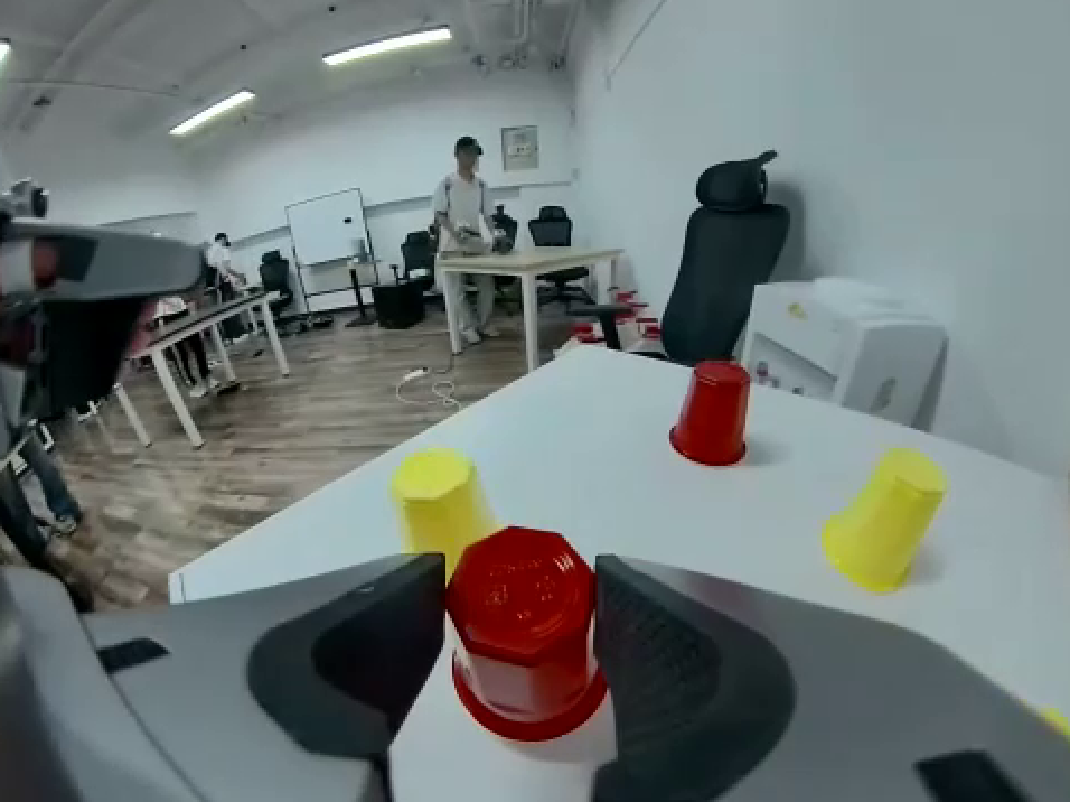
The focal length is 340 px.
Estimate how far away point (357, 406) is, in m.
2.095
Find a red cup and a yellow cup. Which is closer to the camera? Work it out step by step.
Red cup: at (542, 583), depth ≈ 9.5 cm
Yellow cup: at (444, 511), depth ≈ 16.7 cm
Comparison: 9.5 < 16.7
Answer: red cup
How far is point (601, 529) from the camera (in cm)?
23.0
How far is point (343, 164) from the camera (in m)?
3.799
